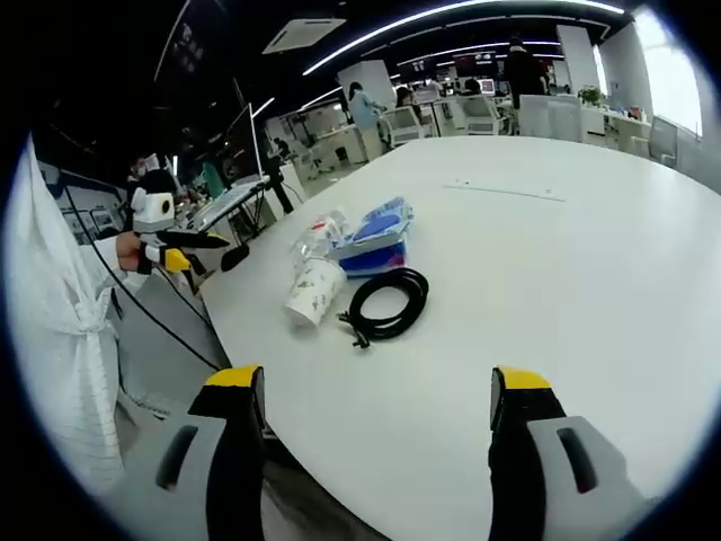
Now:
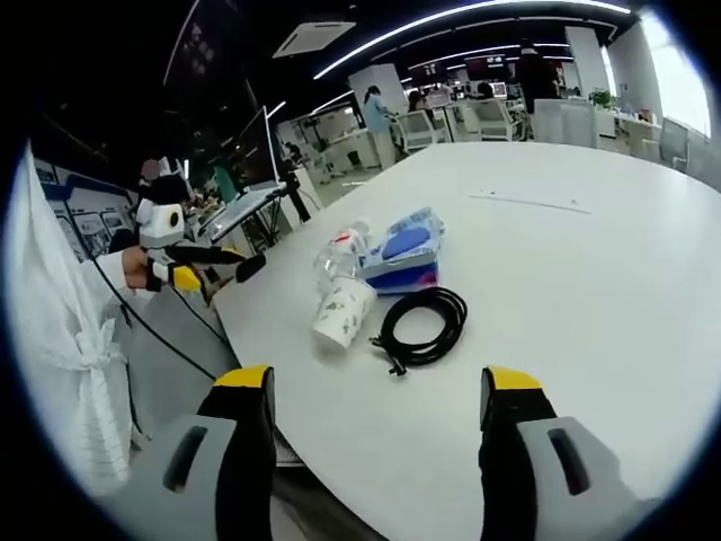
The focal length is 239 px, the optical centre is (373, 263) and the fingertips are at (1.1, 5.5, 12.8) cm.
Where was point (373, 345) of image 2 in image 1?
[340, 320]
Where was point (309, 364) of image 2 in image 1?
[283, 339]
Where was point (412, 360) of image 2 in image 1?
[376, 334]
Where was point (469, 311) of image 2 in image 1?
[431, 289]
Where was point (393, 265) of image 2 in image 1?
[359, 246]
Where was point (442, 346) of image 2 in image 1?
[404, 321]
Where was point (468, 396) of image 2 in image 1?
[429, 369]
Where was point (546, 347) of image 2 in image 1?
[510, 325]
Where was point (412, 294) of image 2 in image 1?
[380, 275]
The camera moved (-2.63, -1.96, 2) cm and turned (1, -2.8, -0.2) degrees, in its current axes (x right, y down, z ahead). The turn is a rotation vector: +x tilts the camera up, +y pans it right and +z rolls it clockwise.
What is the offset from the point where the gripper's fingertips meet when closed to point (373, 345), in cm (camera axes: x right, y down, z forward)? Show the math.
In image 1: (340, 320)
Lens distortion: small
Without the rotation = (340, 320) rotated by (-1, 2.8, 0.2) degrees = (352, 324)
Disparity in x = 352 - 373 = -21 px
Pixels from centre = 352 - 373 = -21 px
Depth = (focal length · move right - pixels from centre · move ahead) / disparity = (239 · (-2.63) - (-21) · 2) / (-21) = (-628.57 - (-42)) / (-21) = -586.57 / (-21) = 27.9 cm
Right of the camera ≈ 0.0 cm
Down from the camera ≈ 10.0 cm
From the fingertips = (right, down, depth) - fingertips = (0.0, 10.0, 27.9) - (1.1, 5.5, 12.8) = (-1.1, 4.5, 15.1) cm
Between the fingers? no
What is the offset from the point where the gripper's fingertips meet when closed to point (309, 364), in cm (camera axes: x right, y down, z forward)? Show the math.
In image 1: (283, 339)
Lens distortion: too large to triangulate
Depth by eye ≈ 28.7 cm
Right of the camera ≈ -8.4 cm
Down from the camera ≈ 13.4 cm
From the fingertips = (right, down, depth) - fingertips = (-8.4, 13.4, 28.7) - (1.1, 5.5, 12.8) = (-9.5, 7.9, 15.9) cm
Between the fingers? no
